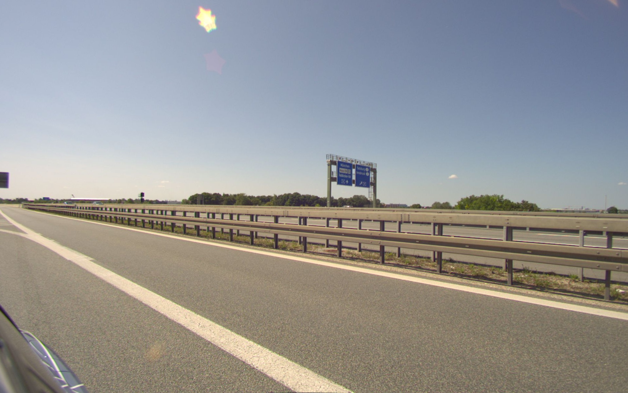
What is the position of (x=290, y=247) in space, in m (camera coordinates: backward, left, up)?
(-11.50, 0.66, -1.78)

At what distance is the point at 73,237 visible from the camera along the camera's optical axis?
13509 mm

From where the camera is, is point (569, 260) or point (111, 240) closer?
point (569, 260)

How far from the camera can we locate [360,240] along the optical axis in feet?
25.4

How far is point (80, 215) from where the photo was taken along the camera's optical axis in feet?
102

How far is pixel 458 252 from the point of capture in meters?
6.26

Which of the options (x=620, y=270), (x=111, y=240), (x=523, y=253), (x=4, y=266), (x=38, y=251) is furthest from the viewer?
(x=111, y=240)

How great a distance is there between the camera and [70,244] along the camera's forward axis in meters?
11.5

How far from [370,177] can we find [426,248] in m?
60.1

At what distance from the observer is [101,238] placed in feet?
43.8

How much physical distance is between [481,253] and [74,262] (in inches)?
358

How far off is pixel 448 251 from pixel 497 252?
863 millimetres

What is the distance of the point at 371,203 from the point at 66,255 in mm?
63064

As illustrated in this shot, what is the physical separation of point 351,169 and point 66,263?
181 ft

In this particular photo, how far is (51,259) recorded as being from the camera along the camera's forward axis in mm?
8380

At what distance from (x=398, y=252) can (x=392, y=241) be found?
11.9 ft

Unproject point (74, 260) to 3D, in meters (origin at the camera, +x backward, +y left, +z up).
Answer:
(-8.26, 5.94, -1.59)

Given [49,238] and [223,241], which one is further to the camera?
[49,238]

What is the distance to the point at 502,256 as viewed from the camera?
5.69 m

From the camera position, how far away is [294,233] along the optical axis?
938cm

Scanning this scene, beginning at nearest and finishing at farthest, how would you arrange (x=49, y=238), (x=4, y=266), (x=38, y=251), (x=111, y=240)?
(x=4, y=266)
(x=38, y=251)
(x=111, y=240)
(x=49, y=238)

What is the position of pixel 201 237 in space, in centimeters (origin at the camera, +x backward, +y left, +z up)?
(-1460, 482, -183)
